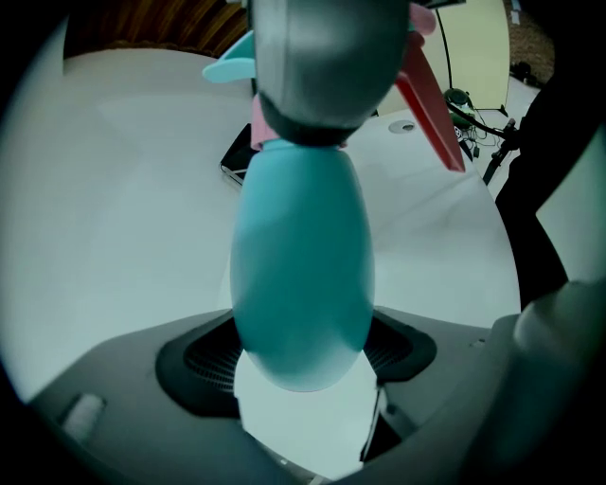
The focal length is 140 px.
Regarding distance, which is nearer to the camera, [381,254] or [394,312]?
[394,312]

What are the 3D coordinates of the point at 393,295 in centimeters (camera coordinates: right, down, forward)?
(12.0, 7.3, 16.3)

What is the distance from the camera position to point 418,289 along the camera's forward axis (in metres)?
0.148

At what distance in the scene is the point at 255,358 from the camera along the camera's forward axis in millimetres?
60

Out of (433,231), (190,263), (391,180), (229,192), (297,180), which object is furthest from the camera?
(229,192)

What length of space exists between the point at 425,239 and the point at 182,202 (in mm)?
1183

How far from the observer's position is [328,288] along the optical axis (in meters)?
0.054

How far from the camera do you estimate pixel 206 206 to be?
93.2 cm

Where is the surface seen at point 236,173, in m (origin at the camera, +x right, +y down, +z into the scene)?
(-0.547, -0.542, 1.062)

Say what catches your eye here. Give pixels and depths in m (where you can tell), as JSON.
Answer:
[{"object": "red trigger", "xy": [432, 109]}, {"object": "pink collar", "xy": [257, 126]}, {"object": "dark phone", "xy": [236, 156], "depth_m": 0.934}]

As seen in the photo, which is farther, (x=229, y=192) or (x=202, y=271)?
(x=229, y=192)

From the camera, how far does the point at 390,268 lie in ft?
0.582

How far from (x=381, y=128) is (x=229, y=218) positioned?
1.140 m

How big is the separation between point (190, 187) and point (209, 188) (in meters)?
0.149

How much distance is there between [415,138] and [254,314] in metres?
0.386

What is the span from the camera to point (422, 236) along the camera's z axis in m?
0.165

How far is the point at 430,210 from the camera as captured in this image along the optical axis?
0.551 ft

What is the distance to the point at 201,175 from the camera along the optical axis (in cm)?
89.7
